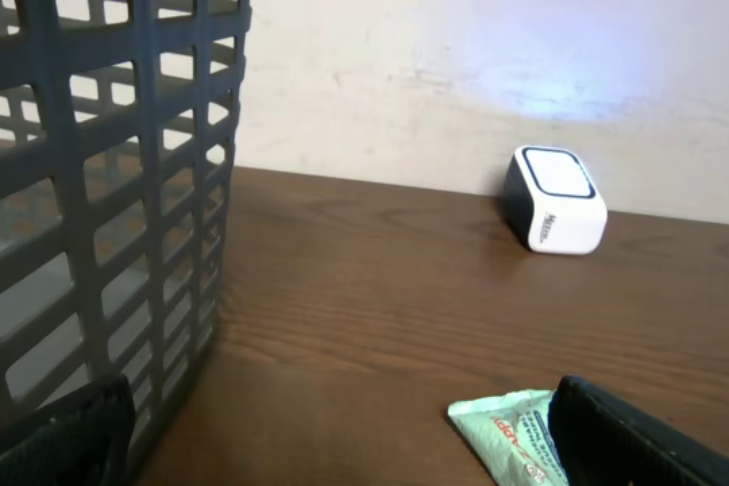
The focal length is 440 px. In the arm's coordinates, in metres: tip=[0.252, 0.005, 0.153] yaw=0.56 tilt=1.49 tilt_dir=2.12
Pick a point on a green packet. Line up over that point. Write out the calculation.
Green packet: pixel (502, 423)
Spot straight below the gripper: below the image
Gap right in the image ≈ 0.121 m
Gap up in the image ≈ 0.110 m
Image right, in the arm's axes = (cos(yaw), sin(yaw)) = (cos(0.56), sin(0.56)) = (0.847, 0.531)
Image up, in the arm's axes = (-sin(yaw), cos(yaw)) = (-0.531, 0.847)
Move = gap right × image right + gap up × image up = 0.121 × (0.847, 0.531) + 0.110 × (-0.531, 0.847) = (0.044, 0.157) m
Target = tip + move = (0.252, 0.005) + (0.044, 0.157) = (0.296, 0.162) m
Distance to move = √(0.044² + 0.157²) = 0.163 m
Lined up before moving (within 0.02 m)? 0.163 ≥ 0.02, so no
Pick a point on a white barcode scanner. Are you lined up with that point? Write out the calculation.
White barcode scanner: pixel (554, 201)
Spot straight below the gripper: below the image
Gap right in the image ≈ 0.244 m
Gap up in the image ≈ 0.361 m
Image right, in the arm's axes = (cos(yaw), sin(yaw)) = (cos(0.56), sin(0.56)) = (0.847, 0.531)
Image up, in the arm's axes = (-sin(yaw), cos(yaw)) = (-0.531, 0.847)
Move = gap right × image right + gap up × image up = 0.244 × (0.847, 0.531) + 0.361 × (-0.531, 0.847) = (0.015, 0.435) m
Target = tip + move = (0.252, 0.005) + (0.015, 0.435) = (0.267, 0.440) m
Distance to move = √(0.015² + 0.435²) = 0.435 m
Lined up (within 0.02 m)? 0.435 ≥ 0.02, so no
